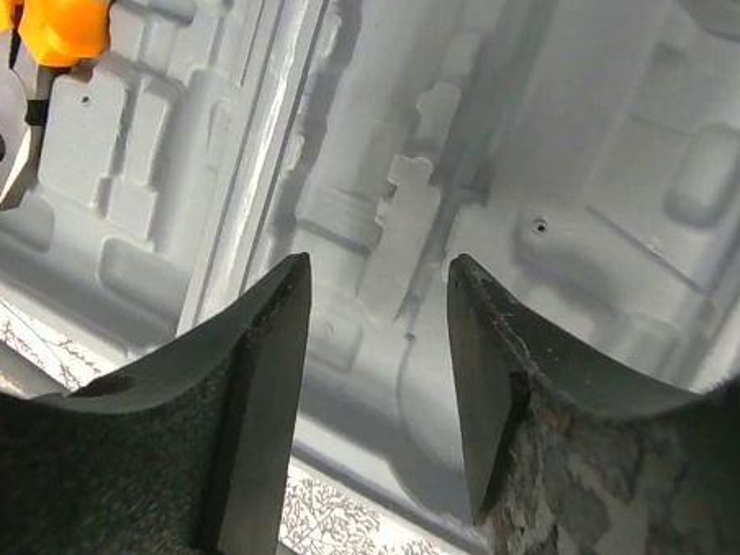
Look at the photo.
If the camera were level and pointing due north, would the pliers at (49, 12) be toward the east or west?
Answer: west
Relative to the gripper in the camera image, which side does the pliers at (49, 12) occupy, right or left?
Answer: left
If an object sitting exactly at the photo's centre swapped places with the shallow grey plastic tray at (568, 36), which way would the shallow grey plastic tray at (568, 36) move, left or right?
Answer: left
To group a napkin with the shallow grey plastic tray at (568, 36), which side of the photo, left or right, should it be placed on?
Answer: right
